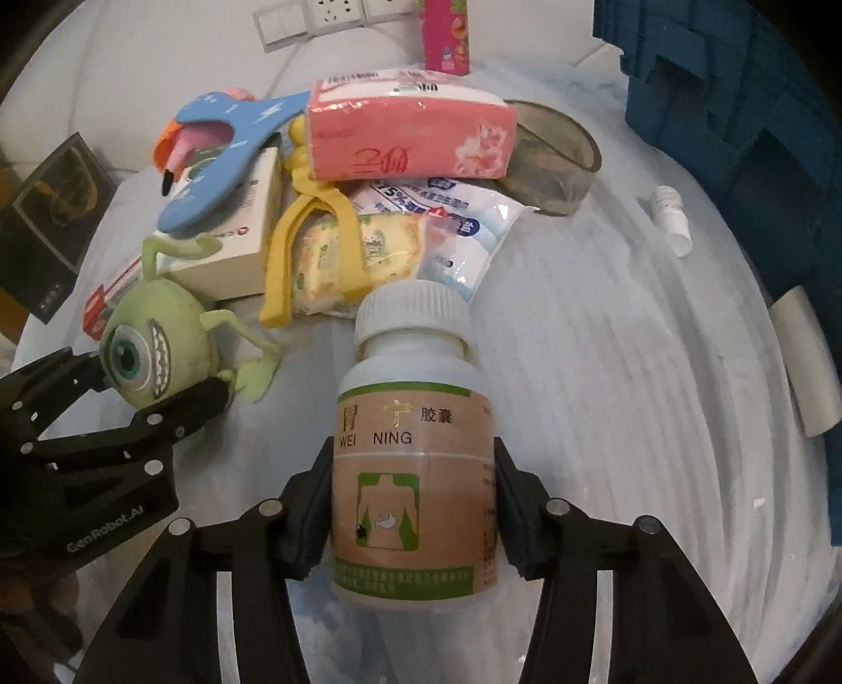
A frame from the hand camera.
For someone behind the camera facing the same way, is the small white vial at (671, 221) on their left-hand side? -> no
In a pixel editor, which arrow, left or right, would you hold to drag a marker placed on the white pill bottle at (413, 463) over to the small white vial at (671, 221)? -> right
Of the white pill bottle at (413, 463) and the small white vial at (671, 221), is the small white vial at (671, 221) the one that isn't nearer the camera? -> yes
